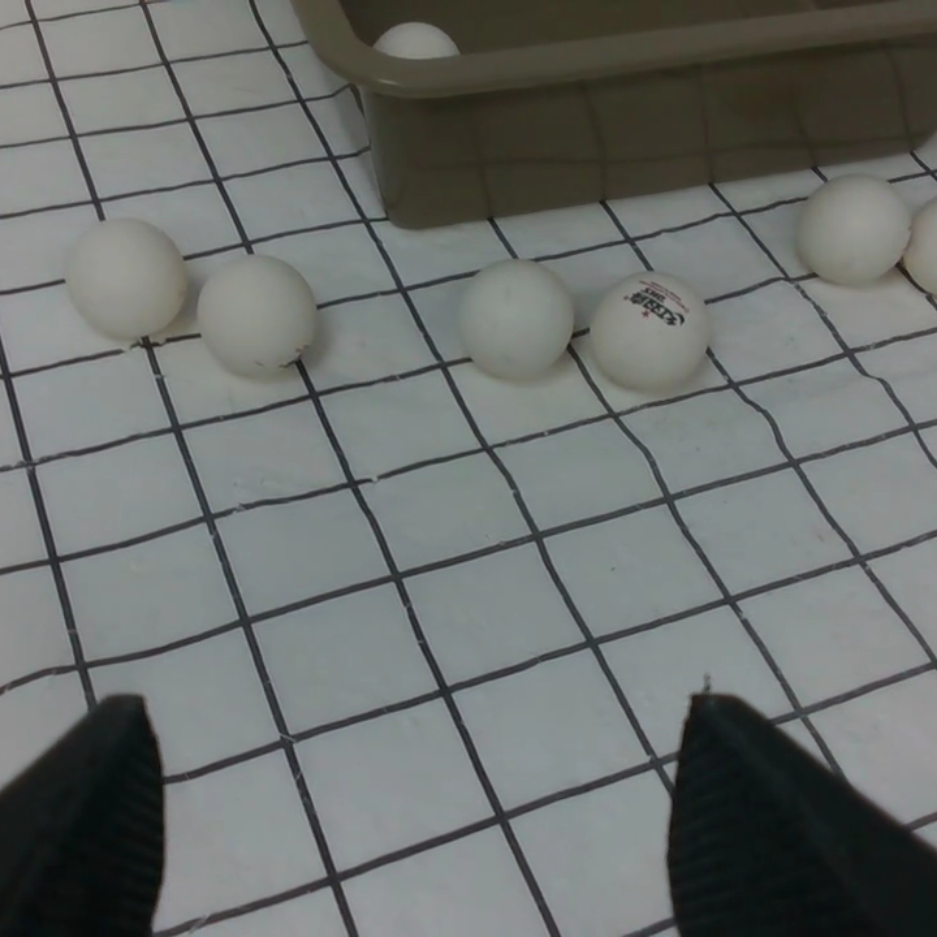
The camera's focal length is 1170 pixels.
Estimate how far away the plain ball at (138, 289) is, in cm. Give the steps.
True span ≈ 4.1 cm
Edges: (82, 234), (170, 321)
Span in pixels = √((170 − 82)² + (321 − 234)²) = 124 px
Depth = focal length × true span / span in pixels = 1170 × 4.1 / 124 = 38.7 cm
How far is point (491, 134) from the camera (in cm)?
41.7
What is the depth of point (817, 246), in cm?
45.4
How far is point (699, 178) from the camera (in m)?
0.482
